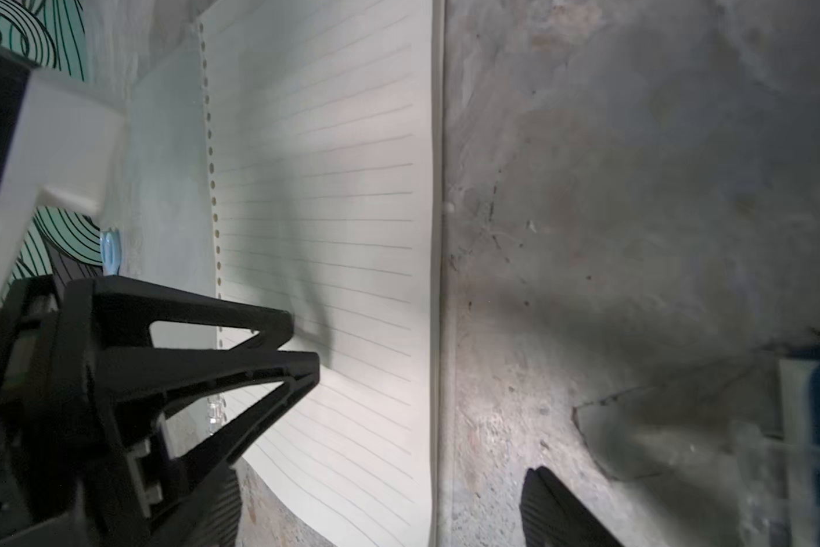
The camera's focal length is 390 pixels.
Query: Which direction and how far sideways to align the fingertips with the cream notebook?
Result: Something like 2.4cm left.
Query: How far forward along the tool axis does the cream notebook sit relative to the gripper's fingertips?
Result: 12.8cm more.
